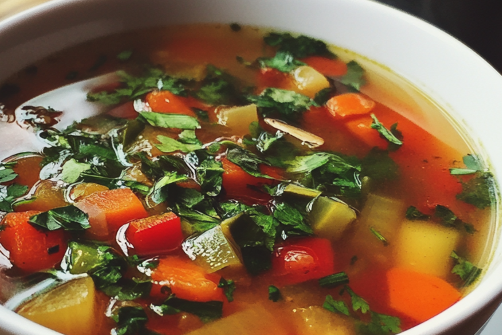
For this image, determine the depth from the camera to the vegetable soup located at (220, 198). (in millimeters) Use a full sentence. The vegetable soup located at (220, 198) appears at a camera distance of 240 millimeters.
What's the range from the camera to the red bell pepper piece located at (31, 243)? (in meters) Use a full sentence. Along the camera's viewing axis, the red bell pepper piece located at (31, 243) is 0.223 meters out.
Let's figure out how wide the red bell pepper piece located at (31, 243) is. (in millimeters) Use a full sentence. Edge to edge, the red bell pepper piece located at (31, 243) spans 16 millimeters.
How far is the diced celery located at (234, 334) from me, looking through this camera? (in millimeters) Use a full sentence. The camera is separated from the diced celery located at (234, 334) by 209 millimeters.
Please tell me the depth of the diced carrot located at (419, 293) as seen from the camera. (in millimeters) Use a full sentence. The z-distance from the camera to the diced carrot located at (419, 293) is 222 millimeters.
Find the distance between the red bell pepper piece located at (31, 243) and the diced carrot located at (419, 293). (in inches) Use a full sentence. The distance from the red bell pepper piece located at (31, 243) to the diced carrot located at (419, 293) is 3.4 inches.
